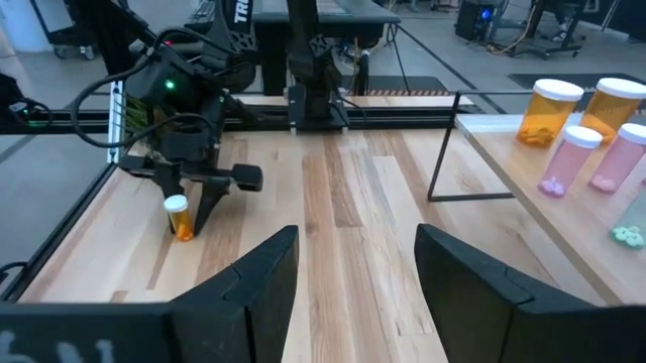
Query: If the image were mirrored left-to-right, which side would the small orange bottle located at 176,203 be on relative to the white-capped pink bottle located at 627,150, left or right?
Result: Right.
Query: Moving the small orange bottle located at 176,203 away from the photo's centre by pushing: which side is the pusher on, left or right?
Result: Right.
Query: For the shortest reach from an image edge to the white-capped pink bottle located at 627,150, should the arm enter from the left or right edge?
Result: Right.
